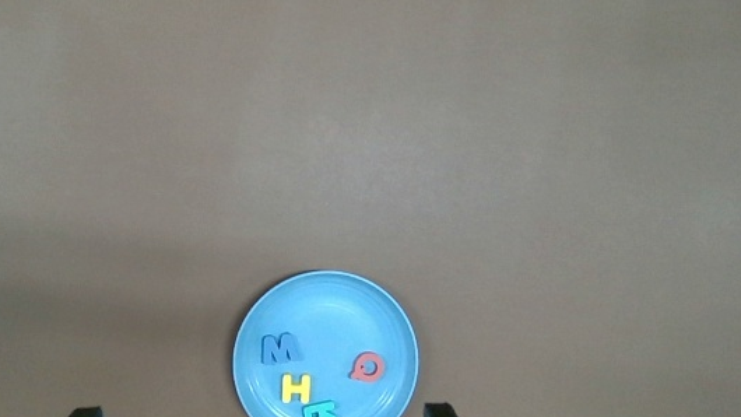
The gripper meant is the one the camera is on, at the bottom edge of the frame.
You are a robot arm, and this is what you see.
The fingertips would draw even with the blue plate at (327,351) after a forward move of 0.413 m.
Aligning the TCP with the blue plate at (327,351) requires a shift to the right.
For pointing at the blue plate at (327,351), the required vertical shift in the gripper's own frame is down.
